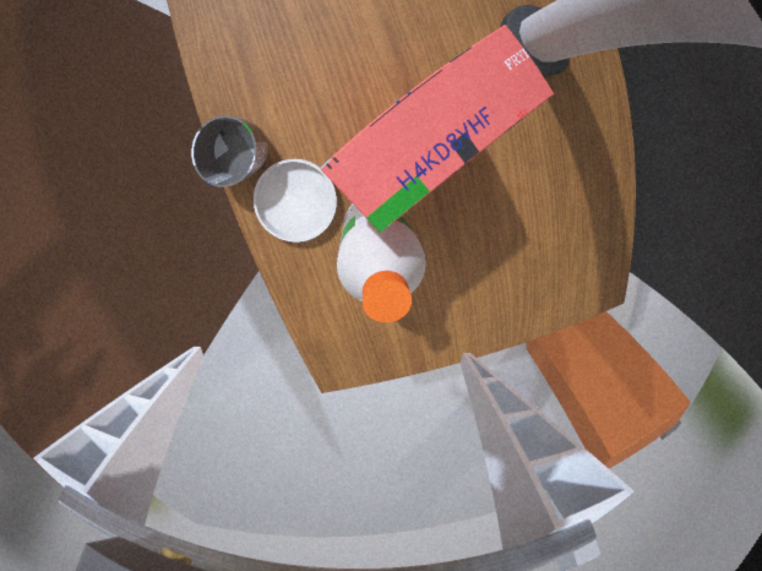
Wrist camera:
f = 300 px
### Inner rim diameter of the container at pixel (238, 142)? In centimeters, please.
6.7

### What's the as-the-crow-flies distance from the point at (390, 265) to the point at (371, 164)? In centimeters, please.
6.9

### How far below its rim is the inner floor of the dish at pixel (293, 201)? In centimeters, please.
1.2

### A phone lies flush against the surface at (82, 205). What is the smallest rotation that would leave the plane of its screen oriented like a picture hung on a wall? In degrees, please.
0

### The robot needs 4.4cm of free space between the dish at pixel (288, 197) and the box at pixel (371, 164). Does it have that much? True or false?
false

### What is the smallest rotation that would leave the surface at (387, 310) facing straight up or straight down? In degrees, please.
0

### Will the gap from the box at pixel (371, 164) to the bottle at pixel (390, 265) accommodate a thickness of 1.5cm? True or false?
false

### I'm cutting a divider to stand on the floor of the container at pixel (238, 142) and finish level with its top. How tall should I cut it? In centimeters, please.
4.3

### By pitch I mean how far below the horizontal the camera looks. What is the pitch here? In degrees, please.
62

